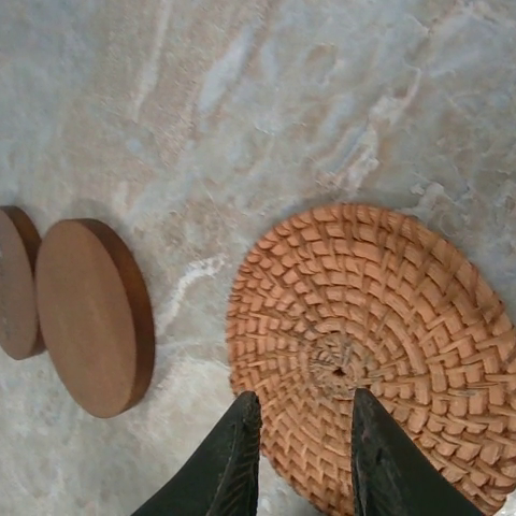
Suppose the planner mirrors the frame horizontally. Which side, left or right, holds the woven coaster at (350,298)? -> left
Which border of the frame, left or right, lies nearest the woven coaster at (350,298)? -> right
